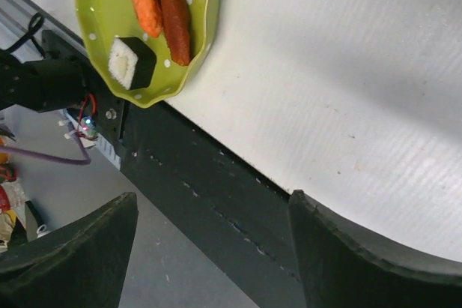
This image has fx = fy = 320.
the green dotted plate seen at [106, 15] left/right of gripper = left
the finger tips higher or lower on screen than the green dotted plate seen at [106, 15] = lower
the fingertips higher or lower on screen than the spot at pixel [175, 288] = higher
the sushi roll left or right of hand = left
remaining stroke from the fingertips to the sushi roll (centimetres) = 18.1
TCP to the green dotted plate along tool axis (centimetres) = 25.5
